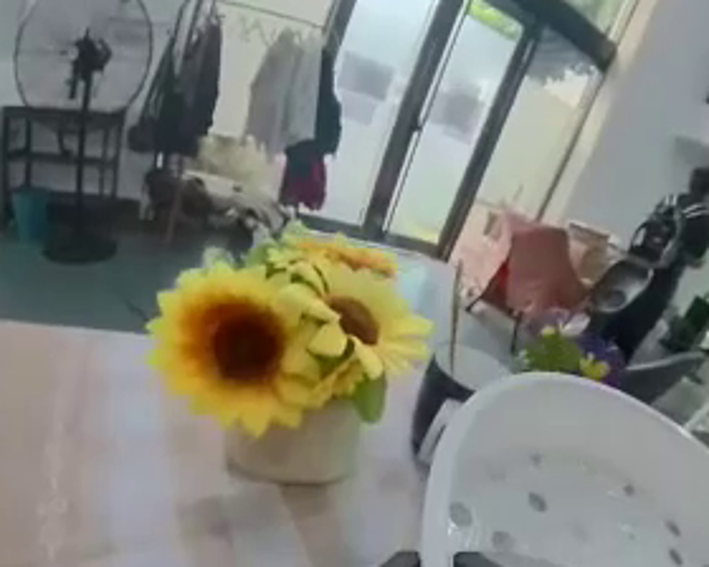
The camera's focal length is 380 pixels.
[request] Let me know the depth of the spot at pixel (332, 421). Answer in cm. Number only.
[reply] 23.0
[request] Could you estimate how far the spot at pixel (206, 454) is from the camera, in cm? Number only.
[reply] 25.4
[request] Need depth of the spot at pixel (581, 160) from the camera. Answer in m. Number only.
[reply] 3.399
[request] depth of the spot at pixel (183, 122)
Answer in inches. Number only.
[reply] 88.6
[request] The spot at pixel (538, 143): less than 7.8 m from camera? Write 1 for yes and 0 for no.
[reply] 1
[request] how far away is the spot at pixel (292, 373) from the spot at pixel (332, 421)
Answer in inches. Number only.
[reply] 2.2
